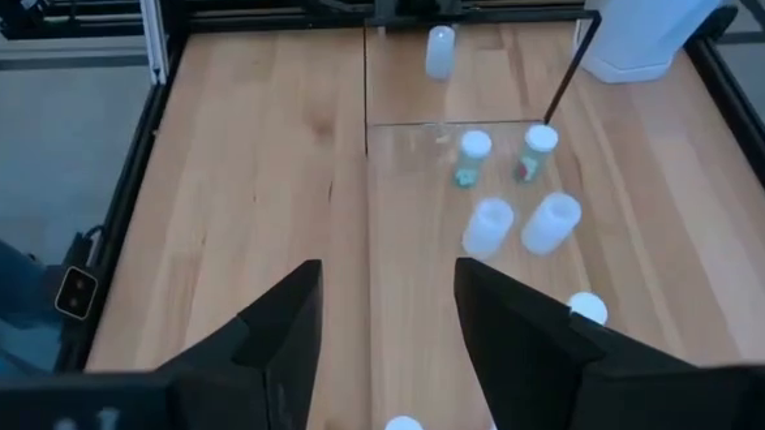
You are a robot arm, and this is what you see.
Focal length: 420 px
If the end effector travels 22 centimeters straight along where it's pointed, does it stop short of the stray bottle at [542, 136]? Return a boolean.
True
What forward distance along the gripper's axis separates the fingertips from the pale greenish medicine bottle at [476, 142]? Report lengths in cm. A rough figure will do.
Approximately 29 centimeters.
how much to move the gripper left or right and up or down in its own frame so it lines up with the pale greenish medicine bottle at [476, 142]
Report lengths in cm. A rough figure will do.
Right: 10 centimeters, down: 3 centimeters.
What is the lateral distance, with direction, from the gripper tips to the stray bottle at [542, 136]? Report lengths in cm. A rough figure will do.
Right: 16 centimeters.
